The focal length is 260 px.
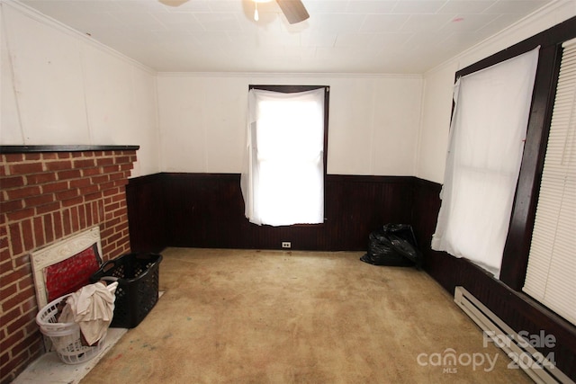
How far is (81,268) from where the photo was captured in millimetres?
2102

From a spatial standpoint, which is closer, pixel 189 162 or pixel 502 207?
pixel 502 207

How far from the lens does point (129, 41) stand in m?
2.31

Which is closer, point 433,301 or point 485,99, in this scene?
point 485,99

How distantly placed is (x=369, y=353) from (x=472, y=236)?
50.2 inches

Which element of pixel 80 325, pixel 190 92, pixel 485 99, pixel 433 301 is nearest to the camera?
pixel 80 325

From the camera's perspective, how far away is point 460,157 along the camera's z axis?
7.62 ft

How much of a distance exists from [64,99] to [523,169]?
341cm

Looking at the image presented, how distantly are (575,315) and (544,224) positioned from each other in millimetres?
518

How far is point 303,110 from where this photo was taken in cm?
323

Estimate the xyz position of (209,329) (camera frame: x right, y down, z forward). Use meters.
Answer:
(-0.63, 1.10, 2.04)

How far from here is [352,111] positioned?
3.29 m

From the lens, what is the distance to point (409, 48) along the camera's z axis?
2359 mm

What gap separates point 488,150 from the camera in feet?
6.57

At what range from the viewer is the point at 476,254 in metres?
2.10

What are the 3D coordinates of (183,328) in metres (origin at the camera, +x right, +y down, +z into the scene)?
(-0.84, 1.10, 2.05)

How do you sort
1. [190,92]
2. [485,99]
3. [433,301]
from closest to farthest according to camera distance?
[485,99], [433,301], [190,92]

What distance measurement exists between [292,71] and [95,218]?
8.60 ft

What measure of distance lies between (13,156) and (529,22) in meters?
3.44

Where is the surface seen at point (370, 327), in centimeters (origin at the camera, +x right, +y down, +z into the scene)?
(67, 110, 208)

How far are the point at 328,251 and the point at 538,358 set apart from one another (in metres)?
2.20

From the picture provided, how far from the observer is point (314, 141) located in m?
3.28

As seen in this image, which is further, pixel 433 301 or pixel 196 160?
pixel 196 160
